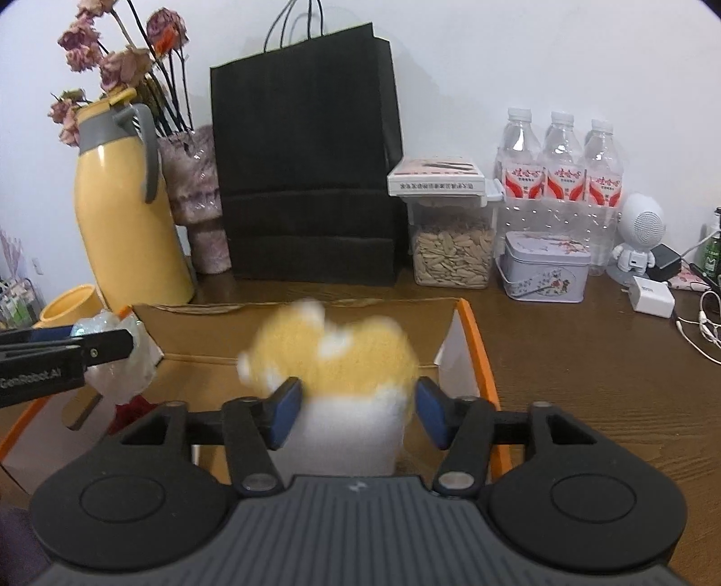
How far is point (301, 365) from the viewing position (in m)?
0.124

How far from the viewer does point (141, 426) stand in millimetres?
70

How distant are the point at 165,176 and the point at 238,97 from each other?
17.1 centimetres

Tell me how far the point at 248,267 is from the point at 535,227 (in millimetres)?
396

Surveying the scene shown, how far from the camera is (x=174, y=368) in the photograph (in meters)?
0.303

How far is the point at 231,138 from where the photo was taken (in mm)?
359

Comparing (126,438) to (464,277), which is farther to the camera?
(464,277)

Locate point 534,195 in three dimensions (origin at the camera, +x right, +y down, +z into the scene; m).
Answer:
(0.226, -0.141, 0.381)

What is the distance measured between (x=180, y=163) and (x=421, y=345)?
0.407 meters

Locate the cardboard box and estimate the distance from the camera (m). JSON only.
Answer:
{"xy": [203, 332], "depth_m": 0.294}

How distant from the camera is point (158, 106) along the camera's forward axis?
13.87 inches

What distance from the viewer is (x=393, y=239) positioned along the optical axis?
373mm

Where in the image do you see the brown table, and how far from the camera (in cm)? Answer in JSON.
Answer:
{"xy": [586, 361], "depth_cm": 26.7}

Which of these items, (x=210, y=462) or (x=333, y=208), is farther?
(x=333, y=208)

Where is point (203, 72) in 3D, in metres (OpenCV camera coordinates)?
(-0.253, -0.376, 0.406)

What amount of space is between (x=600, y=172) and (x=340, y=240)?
36.2cm

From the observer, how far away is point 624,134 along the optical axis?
0.319 meters

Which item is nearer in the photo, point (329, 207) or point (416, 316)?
point (416, 316)

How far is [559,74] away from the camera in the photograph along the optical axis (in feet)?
1.016
